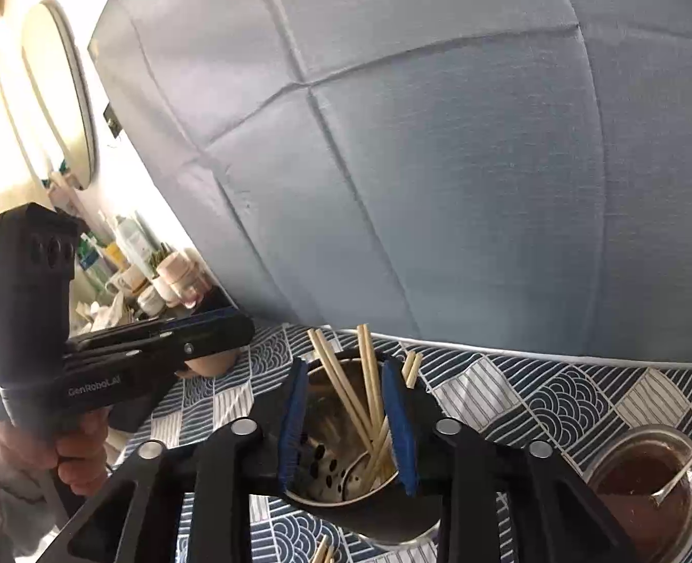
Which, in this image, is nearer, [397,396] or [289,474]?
[289,474]

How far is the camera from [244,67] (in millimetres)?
226

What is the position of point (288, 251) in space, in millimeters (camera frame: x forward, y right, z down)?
(381, -70, -37)

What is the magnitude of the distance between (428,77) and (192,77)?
0.813 feet

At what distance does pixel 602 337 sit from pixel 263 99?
392 mm

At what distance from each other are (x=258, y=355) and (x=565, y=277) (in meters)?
0.43

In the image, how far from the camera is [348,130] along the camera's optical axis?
229 millimetres

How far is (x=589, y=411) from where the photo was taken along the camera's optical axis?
0.22 meters

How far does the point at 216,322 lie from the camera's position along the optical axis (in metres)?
0.15

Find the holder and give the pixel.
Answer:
(366, 466)

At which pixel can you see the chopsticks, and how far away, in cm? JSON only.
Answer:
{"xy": [347, 396], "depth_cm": 19.7}

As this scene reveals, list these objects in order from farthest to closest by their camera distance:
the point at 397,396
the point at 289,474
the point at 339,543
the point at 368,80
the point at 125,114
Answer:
the point at 125,114 → the point at 339,543 → the point at 368,80 → the point at 397,396 → the point at 289,474

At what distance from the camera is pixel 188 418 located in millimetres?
418

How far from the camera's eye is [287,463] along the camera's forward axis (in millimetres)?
67

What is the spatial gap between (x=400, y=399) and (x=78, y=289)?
1.08 meters

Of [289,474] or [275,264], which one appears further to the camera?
[275,264]

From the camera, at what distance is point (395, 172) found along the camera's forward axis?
9.33 inches

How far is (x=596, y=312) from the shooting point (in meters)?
0.22

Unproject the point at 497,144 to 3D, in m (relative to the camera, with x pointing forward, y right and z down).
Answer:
(0.181, 0.102, -0.092)
